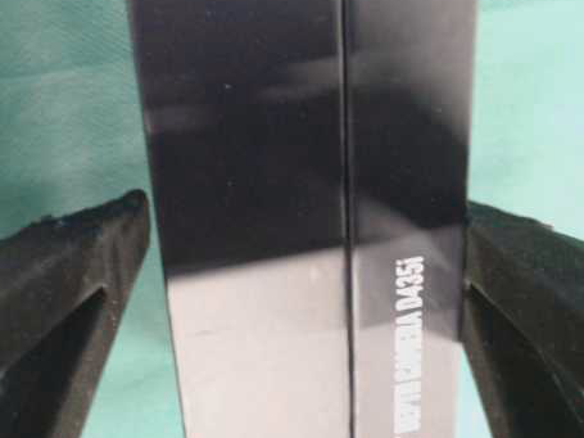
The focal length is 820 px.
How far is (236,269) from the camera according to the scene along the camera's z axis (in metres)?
0.129

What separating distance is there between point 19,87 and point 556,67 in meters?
0.146

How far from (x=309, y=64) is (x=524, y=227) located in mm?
45

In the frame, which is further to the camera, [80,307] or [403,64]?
[80,307]

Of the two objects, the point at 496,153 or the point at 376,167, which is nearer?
the point at 376,167

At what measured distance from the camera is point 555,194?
25.2 cm

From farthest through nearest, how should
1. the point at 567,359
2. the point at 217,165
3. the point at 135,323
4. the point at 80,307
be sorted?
the point at 135,323
the point at 80,307
the point at 217,165
the point at 567,359

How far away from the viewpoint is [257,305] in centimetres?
13.2

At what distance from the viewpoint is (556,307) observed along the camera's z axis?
0.102m

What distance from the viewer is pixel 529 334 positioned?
0.113 m

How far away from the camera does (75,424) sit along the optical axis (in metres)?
0.135

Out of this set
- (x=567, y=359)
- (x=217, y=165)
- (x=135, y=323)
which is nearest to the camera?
(x=567, y=359)

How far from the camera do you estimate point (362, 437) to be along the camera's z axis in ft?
0.487

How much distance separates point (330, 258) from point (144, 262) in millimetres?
107

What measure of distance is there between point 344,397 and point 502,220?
0.041m

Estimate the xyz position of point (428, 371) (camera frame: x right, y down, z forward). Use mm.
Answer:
(24, 27, 146)

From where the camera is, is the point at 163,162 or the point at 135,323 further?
the point at 135,323

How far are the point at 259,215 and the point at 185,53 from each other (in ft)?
0.091

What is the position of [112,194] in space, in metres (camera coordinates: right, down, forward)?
(-0.046, -0.006, 0.210)

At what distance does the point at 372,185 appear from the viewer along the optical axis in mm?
127

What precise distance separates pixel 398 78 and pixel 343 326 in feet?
0.141

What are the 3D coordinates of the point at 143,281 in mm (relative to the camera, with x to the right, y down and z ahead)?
(-42, 18, 229)

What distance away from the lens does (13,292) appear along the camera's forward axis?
0.108 m
